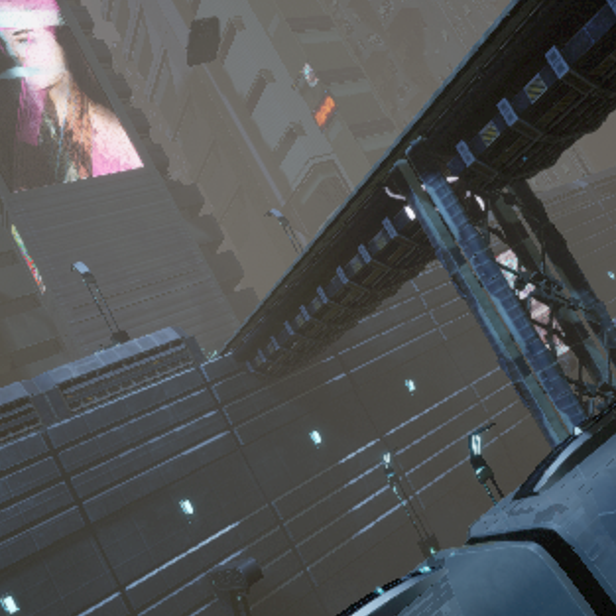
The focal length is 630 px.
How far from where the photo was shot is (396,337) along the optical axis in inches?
1161

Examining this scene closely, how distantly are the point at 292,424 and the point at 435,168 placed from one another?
46.0 ft

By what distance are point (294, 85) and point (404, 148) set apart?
163ft

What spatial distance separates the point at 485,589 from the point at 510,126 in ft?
28.8

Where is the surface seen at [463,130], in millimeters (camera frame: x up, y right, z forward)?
(3742, 3351, 13667)

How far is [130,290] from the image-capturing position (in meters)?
37.2

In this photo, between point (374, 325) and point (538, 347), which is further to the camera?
point (374, 325)

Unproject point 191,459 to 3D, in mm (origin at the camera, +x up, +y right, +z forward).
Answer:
(-5659, -4256, 23114)

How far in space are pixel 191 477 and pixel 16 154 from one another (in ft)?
152

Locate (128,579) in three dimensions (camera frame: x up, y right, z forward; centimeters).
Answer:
(-915, -598, 2075)

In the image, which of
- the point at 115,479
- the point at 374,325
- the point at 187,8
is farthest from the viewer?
the point at 187,8

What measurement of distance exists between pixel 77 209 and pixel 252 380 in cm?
1874

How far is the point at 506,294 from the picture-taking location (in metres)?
14.1

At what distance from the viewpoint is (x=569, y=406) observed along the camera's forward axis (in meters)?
13.6

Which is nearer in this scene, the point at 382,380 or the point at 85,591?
the point at 85,591

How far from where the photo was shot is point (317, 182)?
198ft

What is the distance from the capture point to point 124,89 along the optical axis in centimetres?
4667

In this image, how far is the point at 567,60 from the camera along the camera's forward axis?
37.5 ft

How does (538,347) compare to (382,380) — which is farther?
(382,380)

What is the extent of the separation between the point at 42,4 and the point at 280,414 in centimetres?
3810

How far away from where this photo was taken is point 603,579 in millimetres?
7120

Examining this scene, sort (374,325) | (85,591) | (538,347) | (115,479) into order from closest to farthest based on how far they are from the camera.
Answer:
(538,347)
(85,591)
(115,479)
(374,325)

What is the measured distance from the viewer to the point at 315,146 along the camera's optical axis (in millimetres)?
60109
